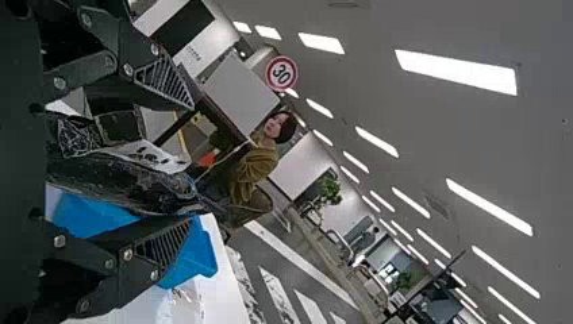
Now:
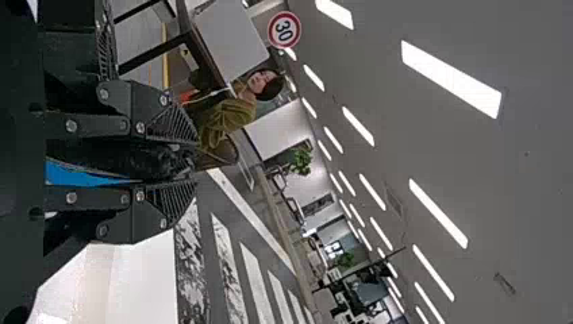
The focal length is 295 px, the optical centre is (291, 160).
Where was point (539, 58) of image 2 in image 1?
[541, 25]
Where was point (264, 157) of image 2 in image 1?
[292, 197]
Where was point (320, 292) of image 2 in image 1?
[389, 322]
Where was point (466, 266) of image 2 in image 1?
[540, 255]
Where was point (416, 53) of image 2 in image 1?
[413, 57]
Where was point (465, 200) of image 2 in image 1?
[513, 185]
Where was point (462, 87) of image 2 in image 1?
[470, 74]
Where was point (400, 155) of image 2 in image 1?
[428, 158]
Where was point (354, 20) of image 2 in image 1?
[343, 45]
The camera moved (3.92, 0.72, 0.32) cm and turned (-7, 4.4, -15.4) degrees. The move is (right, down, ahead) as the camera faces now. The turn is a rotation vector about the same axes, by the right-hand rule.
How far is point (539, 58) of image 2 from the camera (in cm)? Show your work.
In image 1: (541, 25)
Lens distortion: small
Corrected for the turn = (541, 25) rotated by (7, -4.4, 15.4) degrees = (546, 59)
Disparity in x = 546 - 539 = 7 px, too small to triangulate
Depth ≈ 185.1 cm
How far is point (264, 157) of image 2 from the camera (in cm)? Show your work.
In image 1: (292, 197)
Lens distortion: small
Corrected for the turn = (292, 197) rotated by (7, -4.4, 15.4) degrees = (265, 157)
Disparity in x = 265 - 264 = 1 px, too small to triangulate
Depth ≈ 750.0 cm
